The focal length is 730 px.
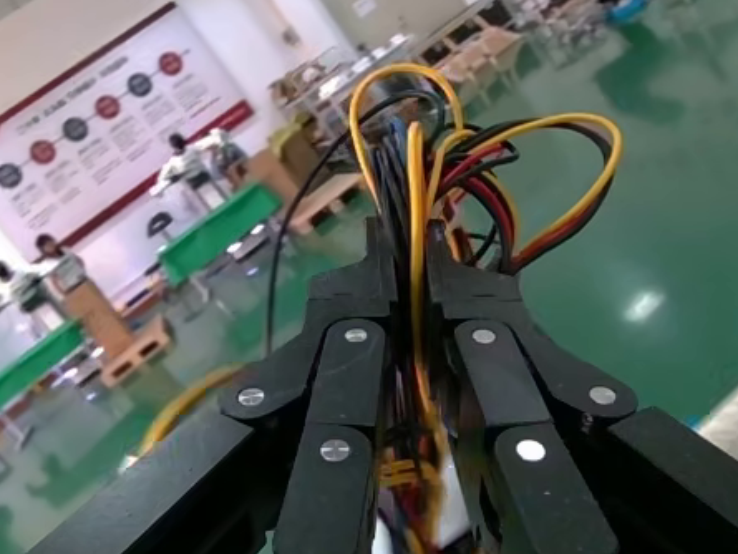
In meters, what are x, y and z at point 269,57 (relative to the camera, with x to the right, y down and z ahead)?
(-1.214, -2.676, 8.645)

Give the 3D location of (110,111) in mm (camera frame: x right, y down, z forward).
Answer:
(-2901, -1850, 7947)

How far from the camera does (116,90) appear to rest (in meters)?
7.960

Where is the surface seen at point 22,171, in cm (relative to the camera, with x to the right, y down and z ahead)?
(-371.6, -112.9, 760.6)

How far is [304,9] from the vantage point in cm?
847.3

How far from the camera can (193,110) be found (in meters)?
8.314

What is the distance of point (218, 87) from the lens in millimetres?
8420

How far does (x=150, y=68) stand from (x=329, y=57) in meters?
2.106

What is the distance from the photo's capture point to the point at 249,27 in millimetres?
8534

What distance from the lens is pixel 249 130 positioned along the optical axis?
336.27 inches

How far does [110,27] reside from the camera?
311.02 inches

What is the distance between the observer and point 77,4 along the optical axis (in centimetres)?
773.7

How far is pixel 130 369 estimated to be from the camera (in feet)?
19.949
